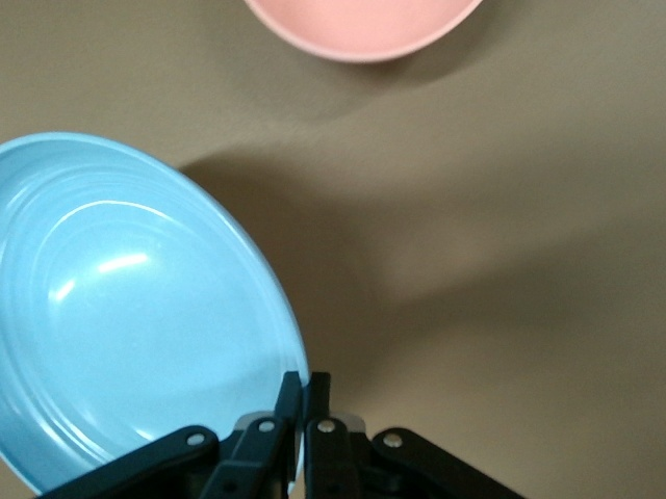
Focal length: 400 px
What's the range from the camera to the surface at (x=240, y=160)? Report lengths in inches. Answer: 10.0 in, roughly.
Give me the range from the camera to the surface at (x=426, y=26). Report lengths in inches. Answer: Somewhere near 7.7 in.
Could you check which is nearer to the camera, the surface at (x=339, y=446) or the surface at (x=572, y=59)? Answer: Should be the surface at (x=339, y=446).
Let me know the depth of the surface at (x=651, y=248). Report lengths in inches. Answer: It's about 9.4 in away.
Range to the surface at (x=613, y=160)? Report lengths in inches. Answer: The surface at (x=613, y=160) sits about 9.1 in away.
Find the depth of the surface at (x=148, y=313). Report lengths in inches. Answer: It's about 6.9 in away.
How far are the surface at (x=339, y=446) and the surface at (x=426, y=26) from each other? Report lengths in inches. Answer: roughly 7.4 in
Distance between the surface at (x=148, y=313) and the surface at (x=651, y=248) please
Report lengths in inches. Answer: The distance is about 11.0 in.
